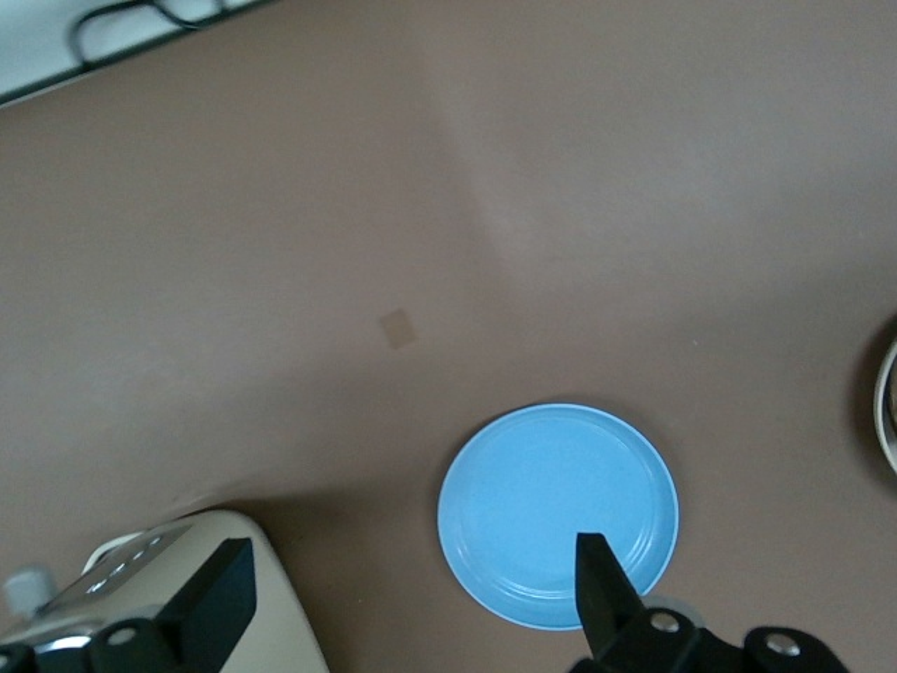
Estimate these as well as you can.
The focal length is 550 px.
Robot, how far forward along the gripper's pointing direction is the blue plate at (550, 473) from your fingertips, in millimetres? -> 296mm
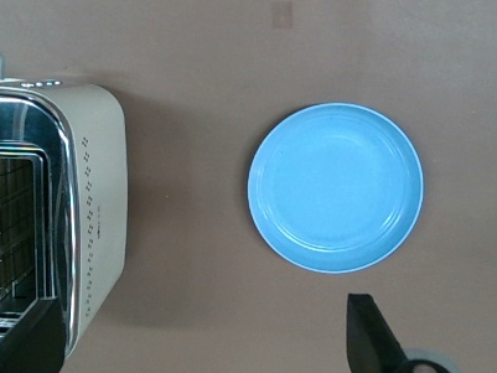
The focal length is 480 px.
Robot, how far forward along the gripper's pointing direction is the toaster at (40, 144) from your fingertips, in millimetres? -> 219mm
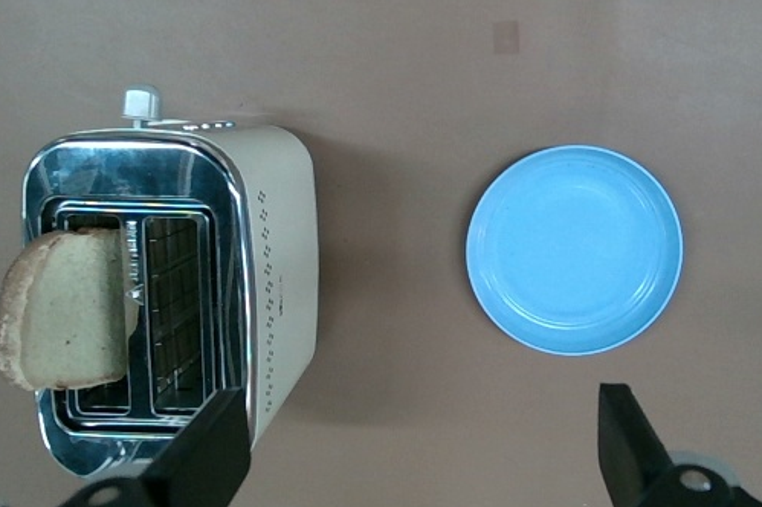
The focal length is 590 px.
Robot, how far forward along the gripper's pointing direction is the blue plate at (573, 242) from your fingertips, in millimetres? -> 396mm
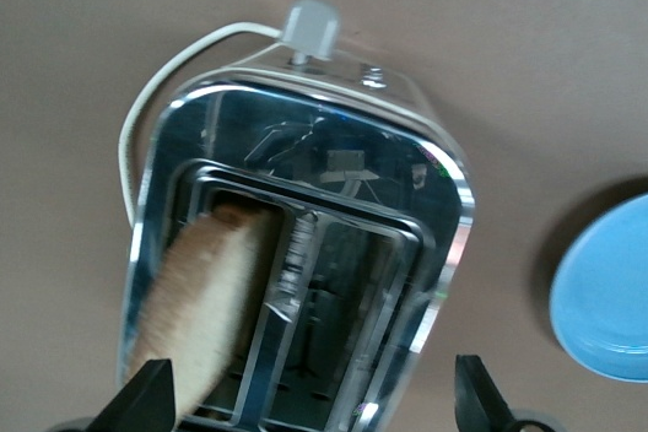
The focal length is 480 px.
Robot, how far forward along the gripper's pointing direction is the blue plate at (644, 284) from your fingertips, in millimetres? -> 260mm
